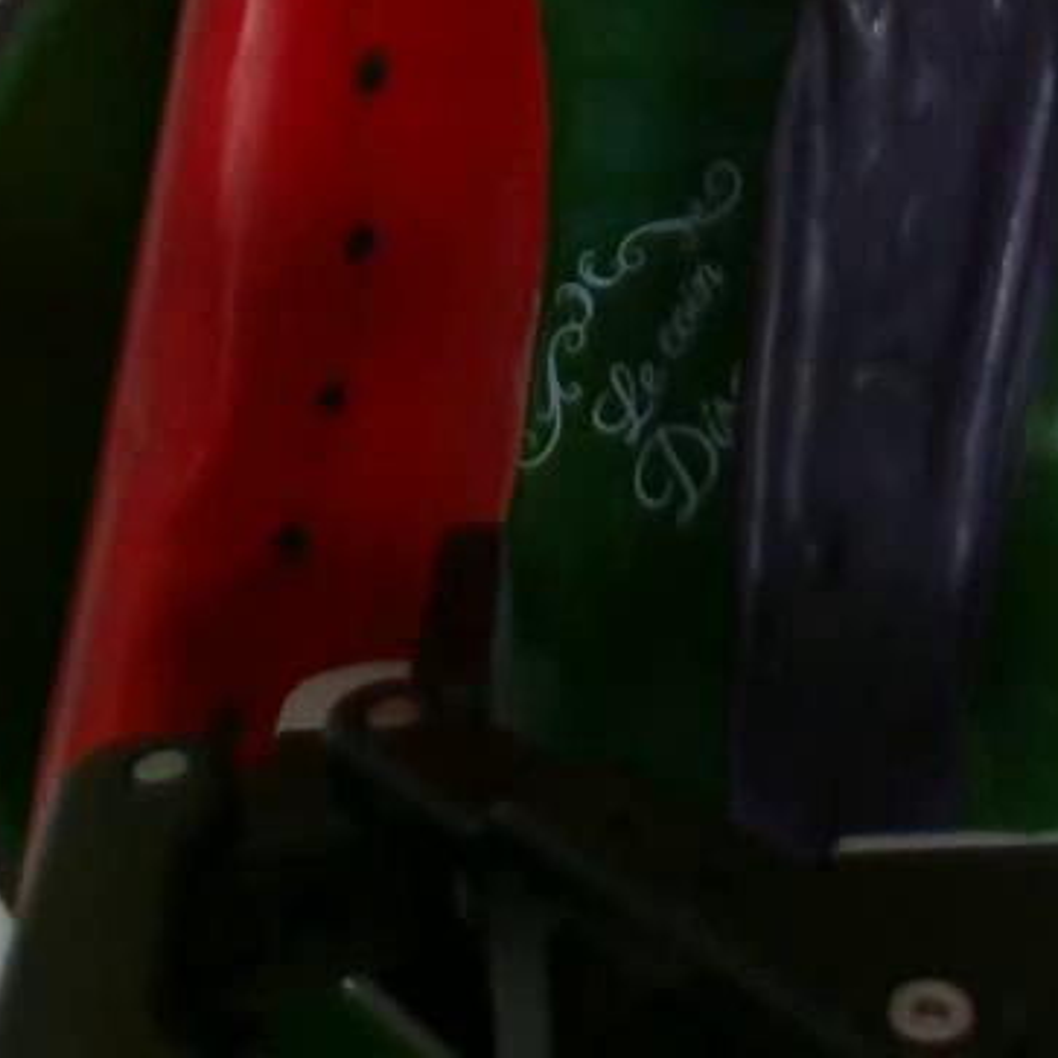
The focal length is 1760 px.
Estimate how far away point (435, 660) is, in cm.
15.0
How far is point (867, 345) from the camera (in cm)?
21.6
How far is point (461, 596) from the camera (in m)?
0.165
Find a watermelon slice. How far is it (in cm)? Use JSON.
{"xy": [330, 307], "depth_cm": 20.0}
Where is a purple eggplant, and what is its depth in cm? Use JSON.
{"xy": [919, 167], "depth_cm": 21.4}
